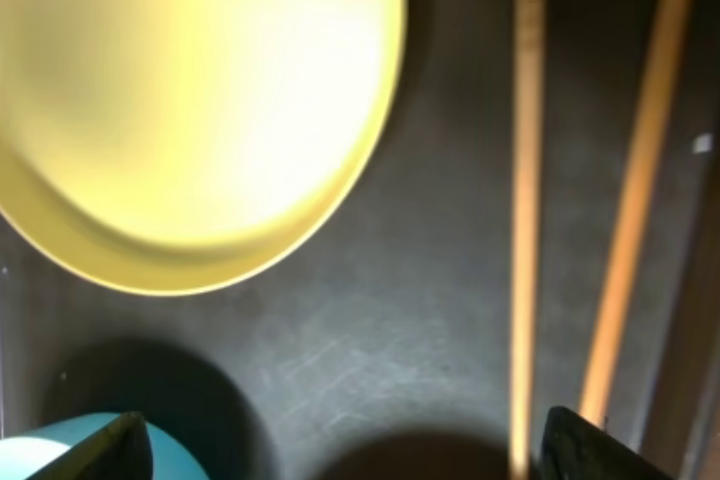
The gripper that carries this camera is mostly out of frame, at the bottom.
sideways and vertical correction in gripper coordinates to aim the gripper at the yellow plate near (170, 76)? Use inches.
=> left: 2.5; up: 1.8
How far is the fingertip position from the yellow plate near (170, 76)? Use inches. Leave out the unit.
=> 6.6
